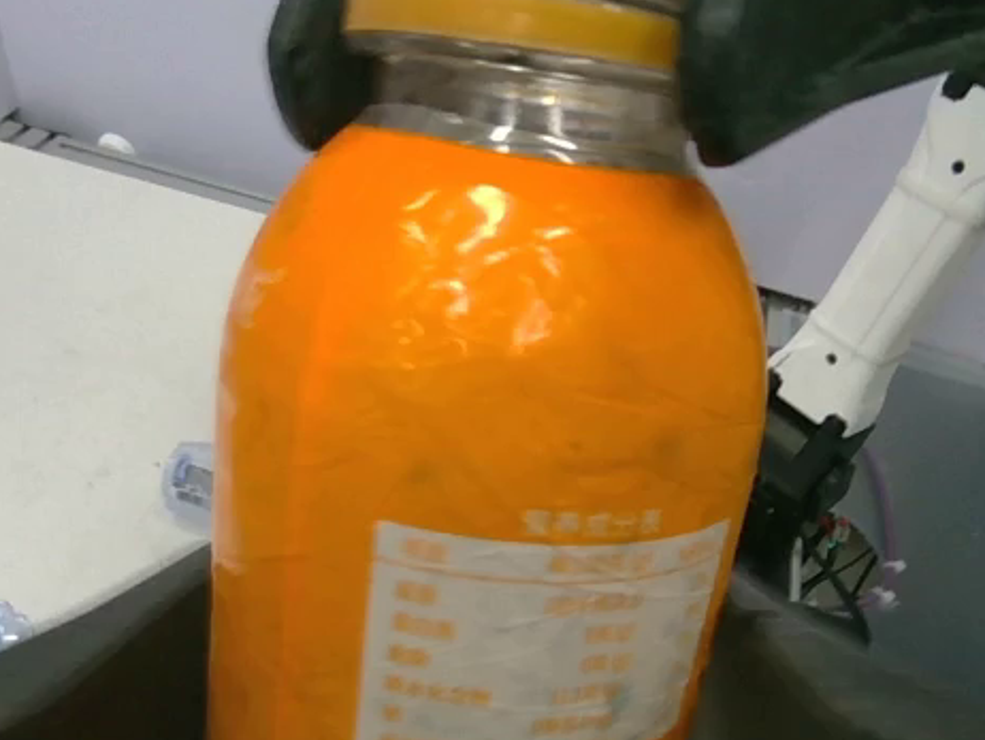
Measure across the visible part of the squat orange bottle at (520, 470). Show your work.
Actual size ≈ 5.5 cm
Edges: (217, 432), (744, 498)
Size in the image = √((744 − 217)² + (498 − 432)²) = 531 px
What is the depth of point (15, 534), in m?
0.597
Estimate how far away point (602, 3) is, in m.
0.080
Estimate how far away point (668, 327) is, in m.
0.085
